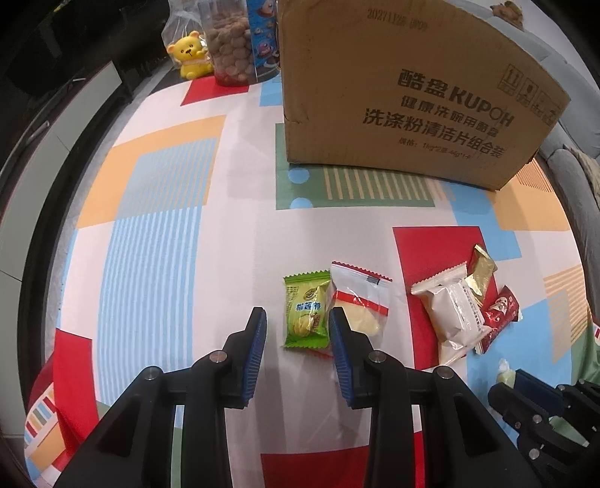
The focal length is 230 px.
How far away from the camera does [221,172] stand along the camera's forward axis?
0.181m

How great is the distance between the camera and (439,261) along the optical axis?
5.91 inches

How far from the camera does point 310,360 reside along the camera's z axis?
0.129 meters

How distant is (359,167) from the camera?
181 mm

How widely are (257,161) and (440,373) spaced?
19.3cm

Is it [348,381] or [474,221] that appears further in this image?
[474,221]

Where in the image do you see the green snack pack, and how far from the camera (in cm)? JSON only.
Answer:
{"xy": [306, 310], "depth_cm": 12.3}

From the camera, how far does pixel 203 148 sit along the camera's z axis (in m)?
0.194

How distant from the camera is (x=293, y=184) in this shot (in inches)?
6.85

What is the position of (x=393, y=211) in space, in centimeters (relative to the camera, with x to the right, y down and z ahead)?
(7.4, -3.4, 16.5)

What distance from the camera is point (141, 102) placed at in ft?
3.187

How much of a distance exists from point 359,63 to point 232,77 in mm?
223

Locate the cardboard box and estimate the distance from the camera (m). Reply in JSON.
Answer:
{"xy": [405, 94], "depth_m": 0.104}

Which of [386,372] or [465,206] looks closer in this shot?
[386,372]

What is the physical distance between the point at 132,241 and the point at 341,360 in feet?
0.598

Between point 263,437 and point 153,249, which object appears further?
point 153,249

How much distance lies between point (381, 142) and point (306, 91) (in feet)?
0.219

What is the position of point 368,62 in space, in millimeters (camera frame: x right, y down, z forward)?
(38, -104, 88)

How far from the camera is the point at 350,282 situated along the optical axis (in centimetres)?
13.8
